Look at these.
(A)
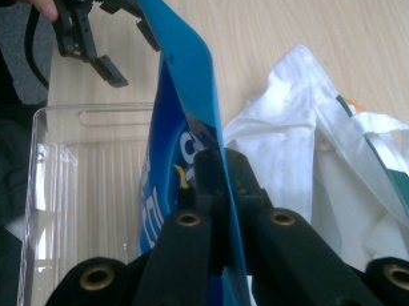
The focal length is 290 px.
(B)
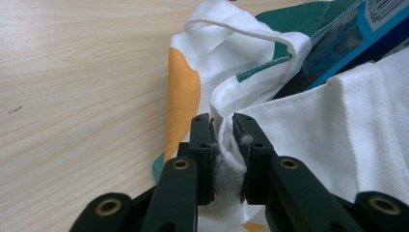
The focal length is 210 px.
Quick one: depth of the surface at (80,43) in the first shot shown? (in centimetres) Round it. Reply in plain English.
Maybe 28 centimetres.

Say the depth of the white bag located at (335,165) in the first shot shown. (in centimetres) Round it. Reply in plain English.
Depth: 35 centimetres.

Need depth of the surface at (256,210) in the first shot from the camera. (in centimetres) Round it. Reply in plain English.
I'd estimate 8 centimetres.

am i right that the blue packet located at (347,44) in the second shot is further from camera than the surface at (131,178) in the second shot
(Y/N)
N

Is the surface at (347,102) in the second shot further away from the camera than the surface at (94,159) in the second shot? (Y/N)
N

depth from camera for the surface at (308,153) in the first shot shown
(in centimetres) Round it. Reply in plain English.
Maybe 26 centimetres.

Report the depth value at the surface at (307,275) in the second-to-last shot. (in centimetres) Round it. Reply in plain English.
That's 5 centimetres.

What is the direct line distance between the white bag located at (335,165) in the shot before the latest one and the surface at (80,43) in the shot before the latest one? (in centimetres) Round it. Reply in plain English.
Straight line: 31 centimetres.

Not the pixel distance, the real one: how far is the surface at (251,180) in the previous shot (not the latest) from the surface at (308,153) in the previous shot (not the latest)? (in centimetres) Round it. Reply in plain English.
That's roughly 19 centimetres.

